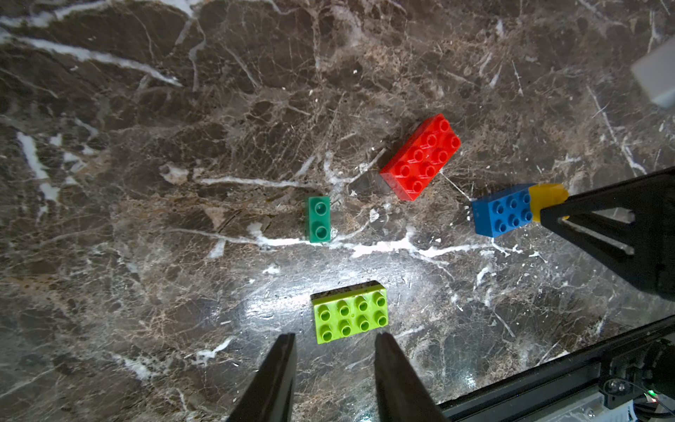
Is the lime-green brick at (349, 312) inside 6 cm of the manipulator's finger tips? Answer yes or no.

No.

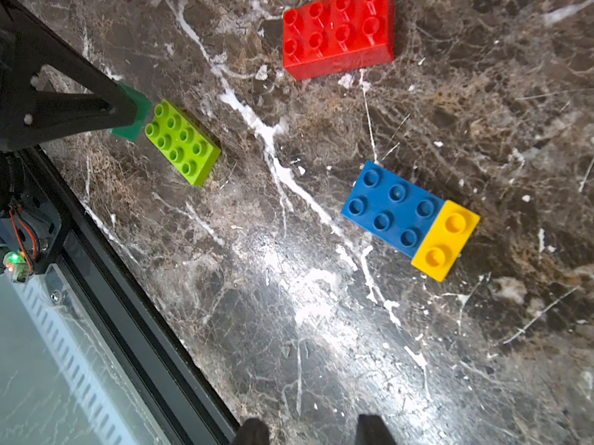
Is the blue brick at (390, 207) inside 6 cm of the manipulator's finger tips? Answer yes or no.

No.

